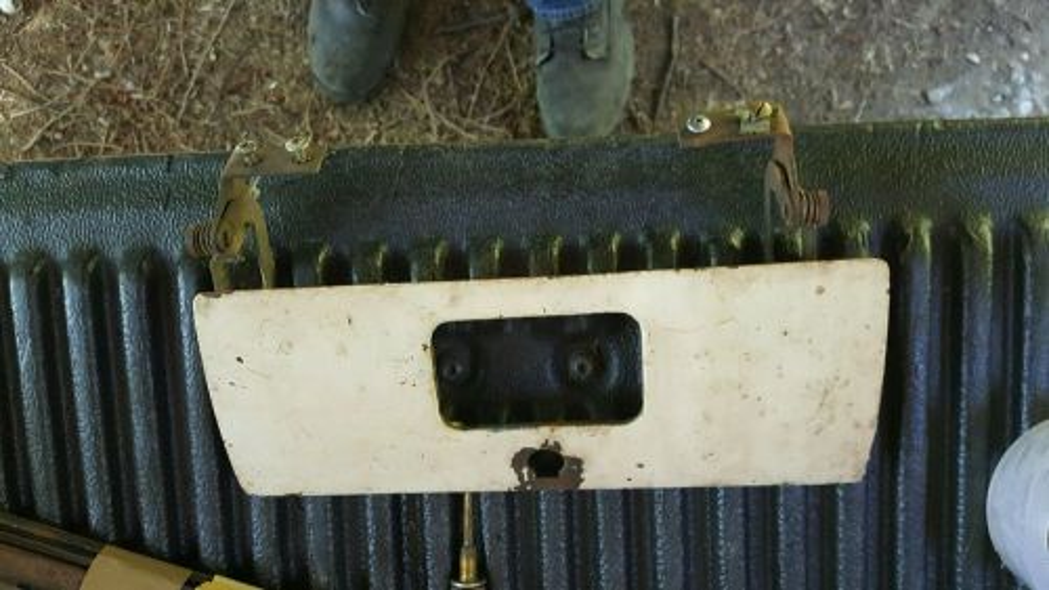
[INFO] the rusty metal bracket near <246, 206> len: 10 centimeters
